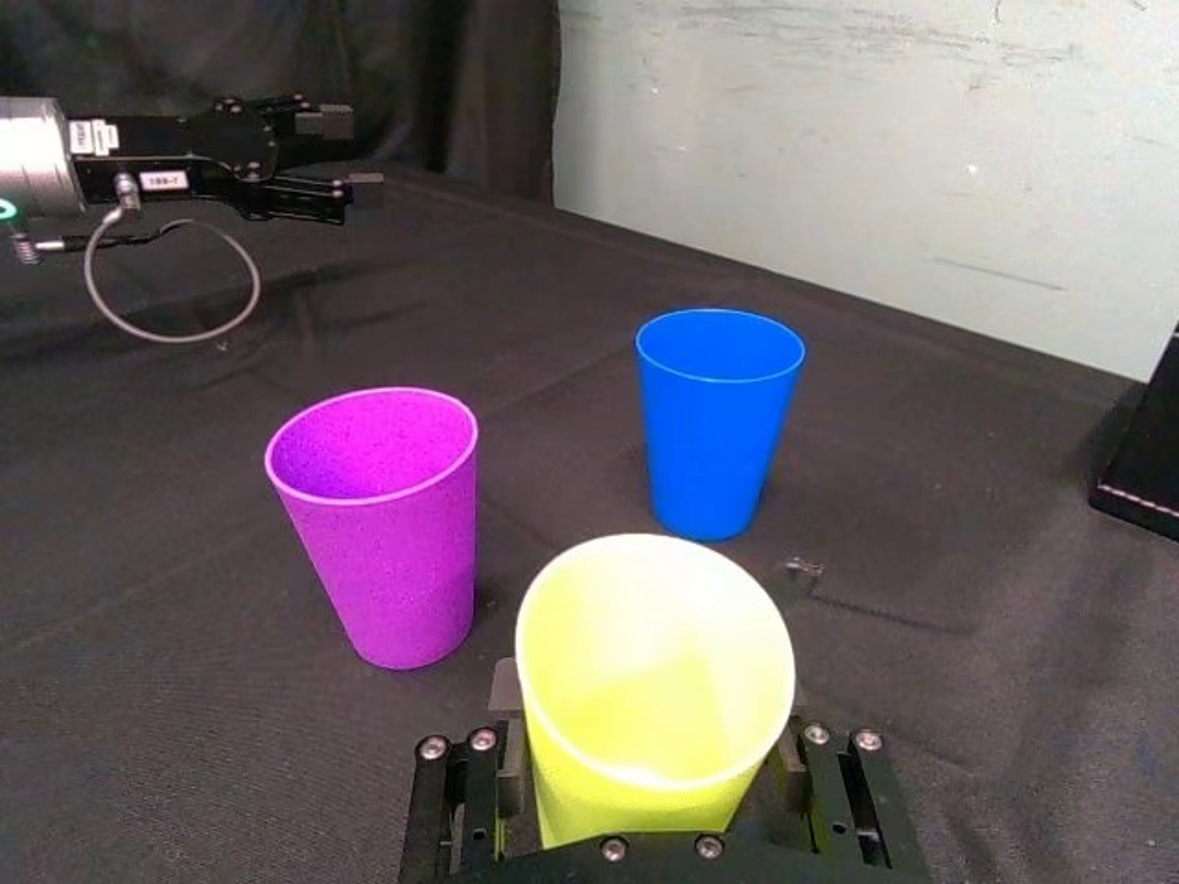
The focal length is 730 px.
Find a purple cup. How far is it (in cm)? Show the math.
Position in the image: (371, 468)
Opposite edges: (371, 389), (371, 662)
Span in pixels = 662 - 389 = 273 px
Actual span ≈ 9.2 cm
Depth = focal length * actual span / span in pixels = 730 * 9.2 / 273 = 24.6 cm
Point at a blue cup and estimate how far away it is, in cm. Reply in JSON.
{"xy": [719, 400], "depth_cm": 25.5}
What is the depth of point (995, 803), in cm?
21.0
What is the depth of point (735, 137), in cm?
83.7
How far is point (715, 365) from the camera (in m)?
0.32
